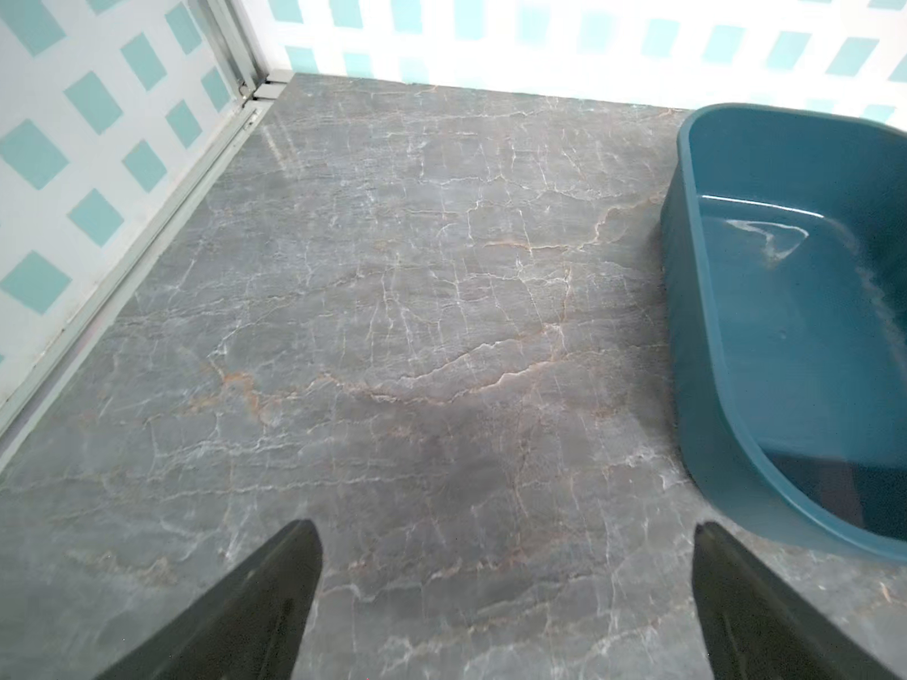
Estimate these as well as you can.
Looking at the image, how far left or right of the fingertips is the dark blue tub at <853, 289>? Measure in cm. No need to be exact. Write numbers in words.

Twenty-three centimetres to the right

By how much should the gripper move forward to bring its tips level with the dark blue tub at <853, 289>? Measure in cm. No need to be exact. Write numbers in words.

Seventeen centimetres

